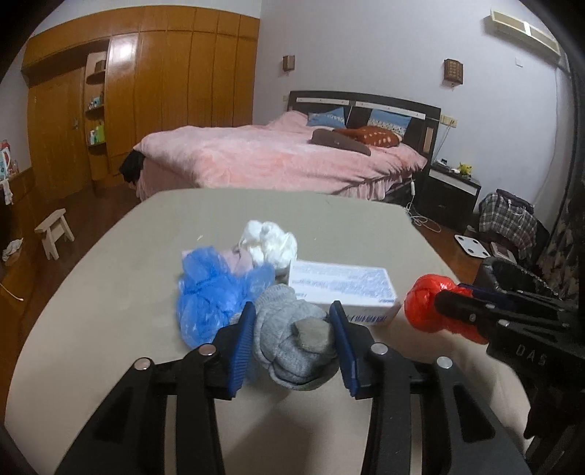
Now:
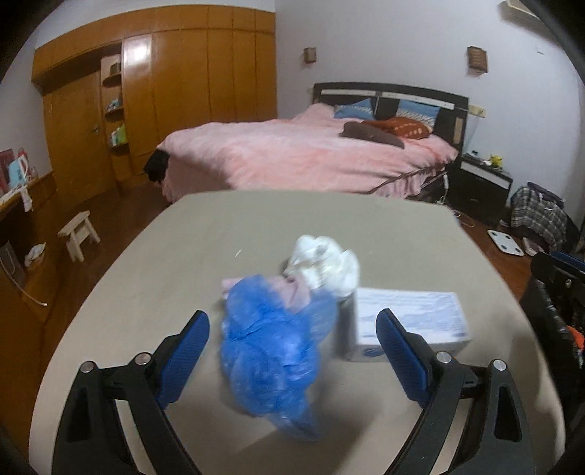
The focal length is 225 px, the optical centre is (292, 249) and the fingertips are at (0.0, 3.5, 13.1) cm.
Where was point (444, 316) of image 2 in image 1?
[371, 285]
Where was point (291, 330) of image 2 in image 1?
[233, 286]
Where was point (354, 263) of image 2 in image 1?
[293, 242]
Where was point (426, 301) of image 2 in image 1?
[355, 273]
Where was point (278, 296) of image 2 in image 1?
[225, 262]
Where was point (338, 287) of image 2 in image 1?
[277, 260]
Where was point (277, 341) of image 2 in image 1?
[220, 292]
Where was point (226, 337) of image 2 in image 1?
[181, 293]
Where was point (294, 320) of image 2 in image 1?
[237, 281]
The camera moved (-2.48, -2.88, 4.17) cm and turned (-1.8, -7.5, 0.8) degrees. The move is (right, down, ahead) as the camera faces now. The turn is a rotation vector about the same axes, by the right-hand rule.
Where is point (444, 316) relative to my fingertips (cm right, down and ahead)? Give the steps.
Match in image 1: (371, 285)
Lens distortion: too large to triangulate
Depth ≈ 14.9 cm
Right of the camera ≈ 12.6 cm
Down from the camera ≈ 5.6 cm
Offset = (right, down, depth) − fingertips = (12.6, 5.6, 14.9) − (0.0, 3.5, 13.1) = (12.6, 2.1, 1.8) cm
Between the fingers? no
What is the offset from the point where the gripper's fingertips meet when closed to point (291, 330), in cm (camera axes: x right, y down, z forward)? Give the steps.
Match in image 1: (233, 286)
Lens distortion: small
Without the rotation = (233, 286) rotated by (1.8, 7.5, -0.8) degrees = (264, 279)
Shift in y = 279 − 330 = -51 px
Pixels from centre = 279 − 249 = 30 px
Depth = (focal length × move down − pixels from centre × move ahead) ÷ shift = (225 × (-2.88) − 30 × 4.17) ÷ (-51) = (-648 − 125.1) ÷ (-51) = -773.1 ÷ (-51) = 15.2 cm
Right of the camera ≈ 0.0 cm
Down from the camera ≈ 5.8 cm
Offset = (right, down, depth) − fingertips = (0.0, 5.8, 15.2) − (0.0, 3.5, 13.1) = (0.0, 2.3, 2.1) cm
Between the fingers? no
